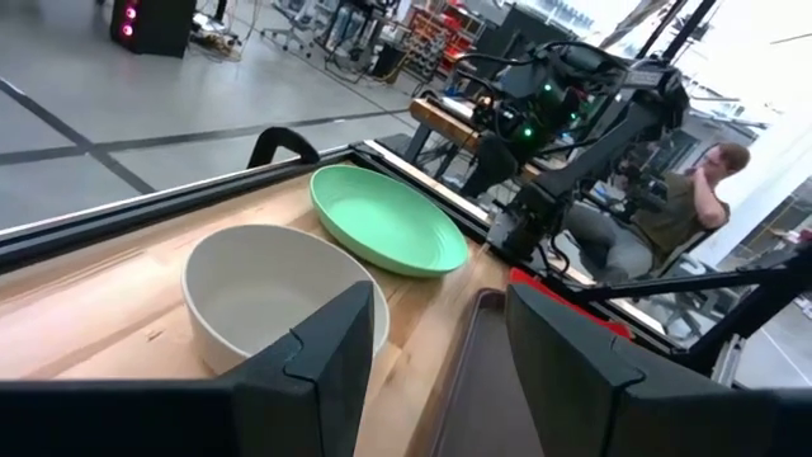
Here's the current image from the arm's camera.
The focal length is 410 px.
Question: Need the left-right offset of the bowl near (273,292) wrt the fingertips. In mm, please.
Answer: Probably 144 millimetres to the left.

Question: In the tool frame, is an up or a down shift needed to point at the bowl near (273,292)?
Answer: Move down.

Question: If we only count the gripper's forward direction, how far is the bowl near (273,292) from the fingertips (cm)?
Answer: 26.1 centimetres from the fingertips.

